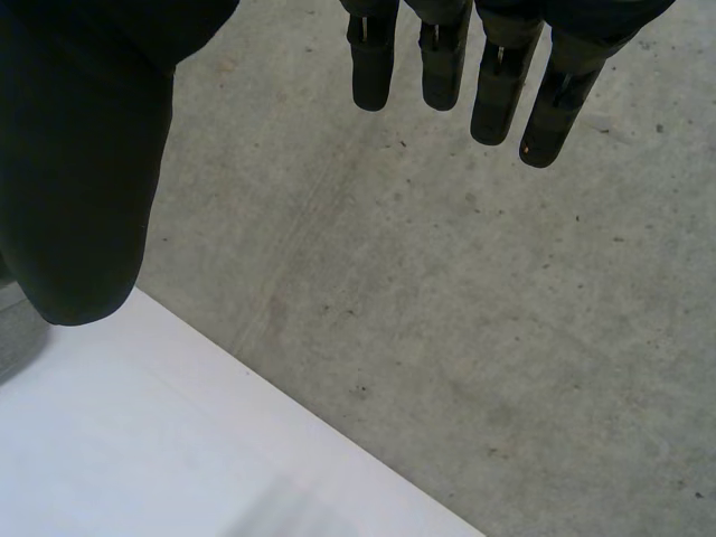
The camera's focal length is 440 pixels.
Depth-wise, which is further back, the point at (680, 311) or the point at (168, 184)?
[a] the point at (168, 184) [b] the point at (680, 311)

[a] the point at (168, 184)

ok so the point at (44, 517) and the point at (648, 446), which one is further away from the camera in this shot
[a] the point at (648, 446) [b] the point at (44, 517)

[a] the point at (648, 446)

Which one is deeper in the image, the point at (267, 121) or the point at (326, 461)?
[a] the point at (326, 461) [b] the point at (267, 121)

[b] the point at (267, 121)

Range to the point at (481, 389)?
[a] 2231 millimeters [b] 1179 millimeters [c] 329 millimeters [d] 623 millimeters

[d] 623 millimeters

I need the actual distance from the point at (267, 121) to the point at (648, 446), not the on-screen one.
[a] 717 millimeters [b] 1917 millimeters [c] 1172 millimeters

[a] 717 millimeters

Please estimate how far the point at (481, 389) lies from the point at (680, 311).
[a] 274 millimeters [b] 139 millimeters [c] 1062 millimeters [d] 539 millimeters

[a] 274 millimeters

